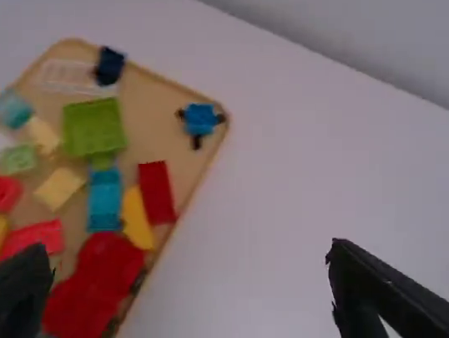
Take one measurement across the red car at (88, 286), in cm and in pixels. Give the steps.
True size ≈ 5.1 cm
Edges: (72, 275), (119, 307)
Apparent size = √((119 - 72)² + (307 - 275)²) = 57 px
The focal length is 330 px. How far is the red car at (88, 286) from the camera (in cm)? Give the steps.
Depth = focal length × true size / apparent size = 330 × 5.1 / 57 = 29.5 cm
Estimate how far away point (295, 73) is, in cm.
45.8
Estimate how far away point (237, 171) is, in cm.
38.1
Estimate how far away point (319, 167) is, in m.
0.390
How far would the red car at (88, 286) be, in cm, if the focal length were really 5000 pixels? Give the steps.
Depth = focal length × true size / apparent size = 5000 × 5.1 / 57 = 447.4 cm
